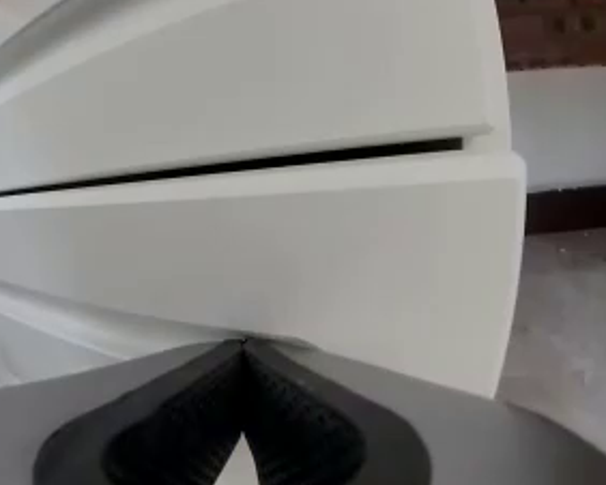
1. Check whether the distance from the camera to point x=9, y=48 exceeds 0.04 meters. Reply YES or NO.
YES.
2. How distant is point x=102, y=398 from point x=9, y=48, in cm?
Approximately 15.7 centimeters.
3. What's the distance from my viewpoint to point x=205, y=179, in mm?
Approximately 103 millimeters.
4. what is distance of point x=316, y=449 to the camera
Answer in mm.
Approximately 80 millimeters.
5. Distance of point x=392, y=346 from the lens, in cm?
Approximately 11.0 centimeters.
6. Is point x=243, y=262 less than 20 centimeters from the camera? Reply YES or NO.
YES.
